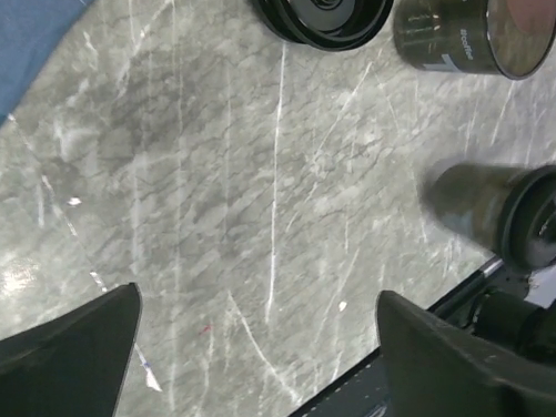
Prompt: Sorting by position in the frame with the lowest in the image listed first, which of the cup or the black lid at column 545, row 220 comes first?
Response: The black lid.

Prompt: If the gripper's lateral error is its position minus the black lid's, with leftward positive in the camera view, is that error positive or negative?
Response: Positive.

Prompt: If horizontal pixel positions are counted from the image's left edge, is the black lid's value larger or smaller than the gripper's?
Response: Larger.

